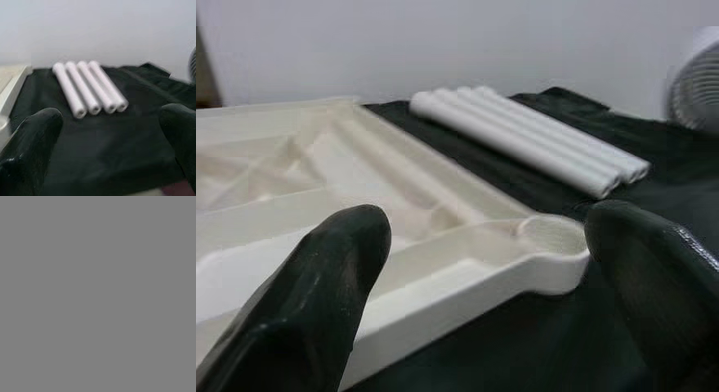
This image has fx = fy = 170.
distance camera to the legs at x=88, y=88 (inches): 17.1
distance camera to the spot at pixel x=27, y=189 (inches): 2.5
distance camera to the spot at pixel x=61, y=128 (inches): 3.9
